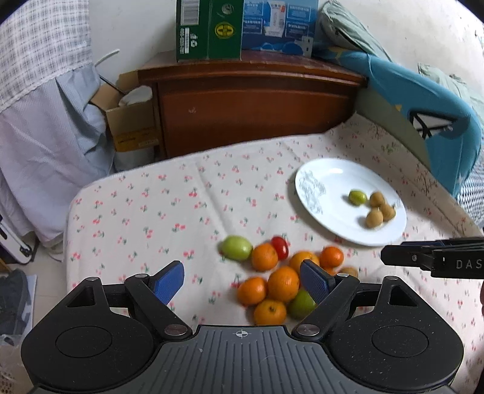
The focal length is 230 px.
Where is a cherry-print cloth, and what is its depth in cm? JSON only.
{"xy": [168, 206], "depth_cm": 31.4}
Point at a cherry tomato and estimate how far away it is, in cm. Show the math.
Pixel: (280, 246)
Endpoints: (275, 236), (286, 258)
Apparent size = sqrt((286 - 275)^2 + (258 - 236)^2) = 25 px
True size ≈ 2.9 cm
Depth = focal length * true size / apparent size = 230 * 2.9 / 25 = 26.7 cm
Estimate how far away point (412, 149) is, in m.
0.34
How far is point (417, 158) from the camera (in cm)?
33.5
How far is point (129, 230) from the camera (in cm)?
27.7
